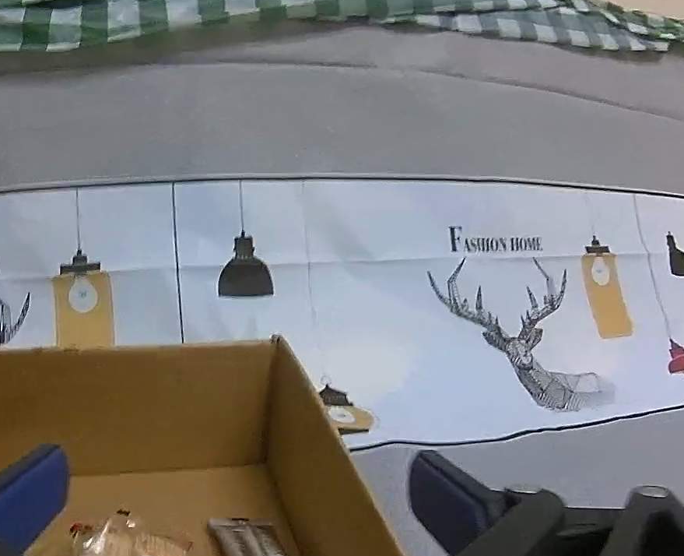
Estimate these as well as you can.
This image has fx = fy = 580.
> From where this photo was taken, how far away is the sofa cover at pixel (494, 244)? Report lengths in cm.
Approx. 65.8 cm.
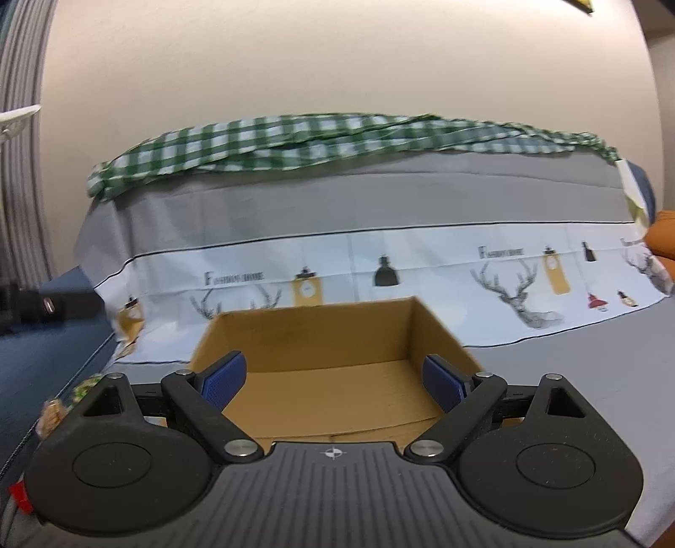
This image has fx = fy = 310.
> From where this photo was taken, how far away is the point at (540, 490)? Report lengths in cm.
Approx. 3.8 cm.
